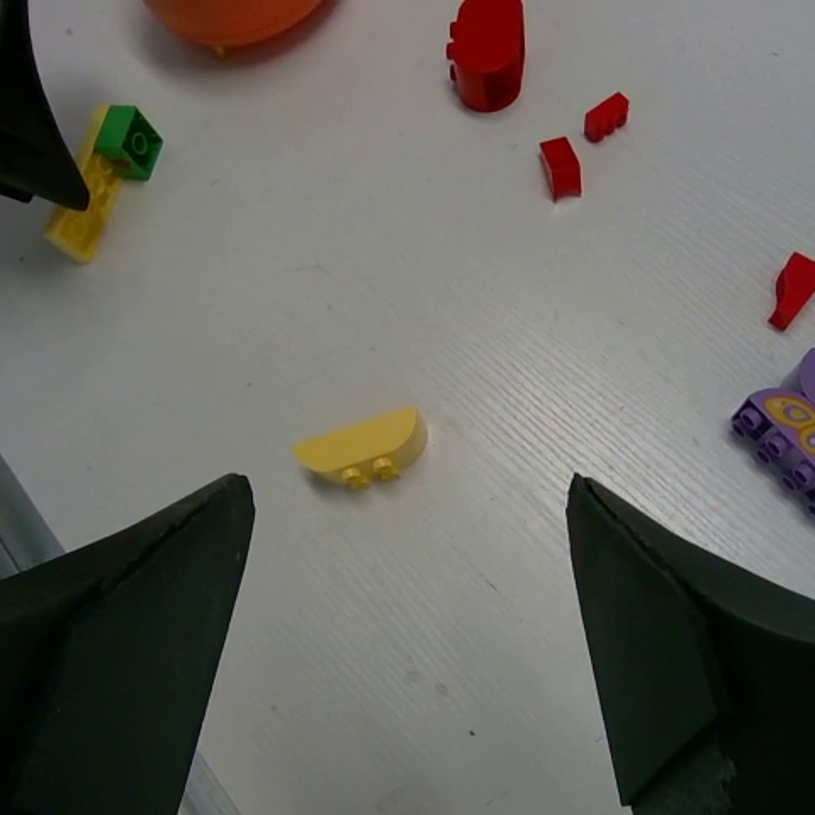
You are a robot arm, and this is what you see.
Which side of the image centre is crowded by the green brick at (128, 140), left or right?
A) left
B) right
A
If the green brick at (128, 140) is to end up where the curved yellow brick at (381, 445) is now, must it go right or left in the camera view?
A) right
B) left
A
